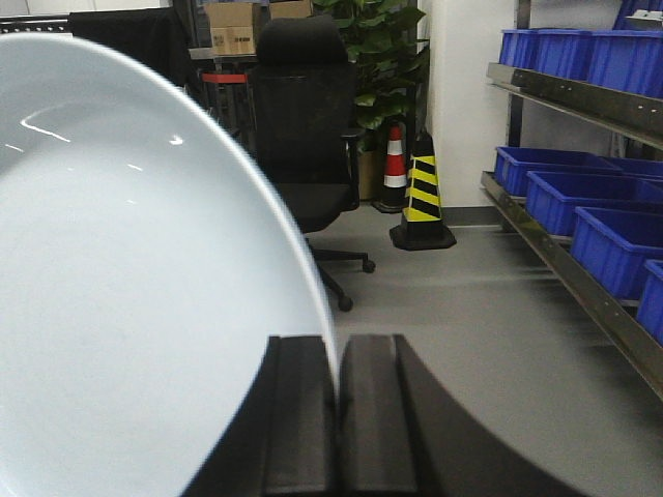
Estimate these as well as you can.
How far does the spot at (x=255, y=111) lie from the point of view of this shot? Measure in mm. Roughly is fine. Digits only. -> 2319
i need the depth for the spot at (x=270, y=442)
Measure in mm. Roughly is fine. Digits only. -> 77
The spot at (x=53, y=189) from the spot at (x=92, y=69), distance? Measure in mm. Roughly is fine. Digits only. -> 46
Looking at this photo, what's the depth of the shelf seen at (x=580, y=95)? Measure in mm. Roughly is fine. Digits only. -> 1544
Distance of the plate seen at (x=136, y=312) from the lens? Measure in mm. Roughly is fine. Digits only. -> 160
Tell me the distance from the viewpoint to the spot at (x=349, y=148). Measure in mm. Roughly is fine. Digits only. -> 2102
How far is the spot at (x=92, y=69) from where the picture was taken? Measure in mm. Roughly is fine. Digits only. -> 143
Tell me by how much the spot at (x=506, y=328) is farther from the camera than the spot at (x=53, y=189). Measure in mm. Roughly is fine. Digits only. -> 1795
